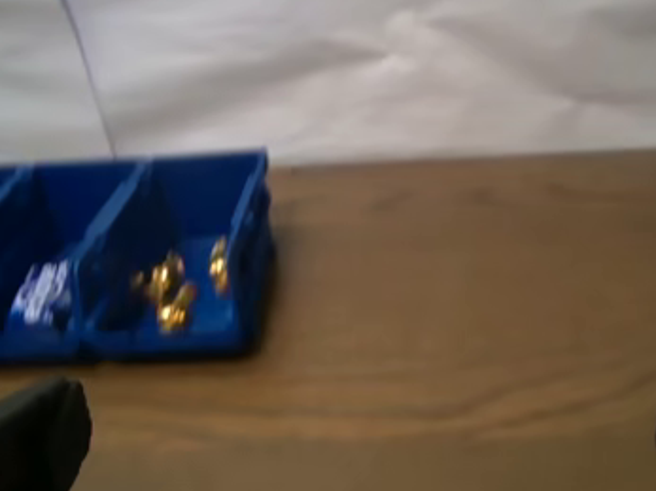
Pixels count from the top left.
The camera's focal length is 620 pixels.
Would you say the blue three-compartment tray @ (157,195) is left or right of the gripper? left
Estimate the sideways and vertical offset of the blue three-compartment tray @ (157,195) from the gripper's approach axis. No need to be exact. left 0.18 metres, down 0.16 metres
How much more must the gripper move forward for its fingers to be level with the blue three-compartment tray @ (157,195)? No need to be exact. approx. 0.36 metres
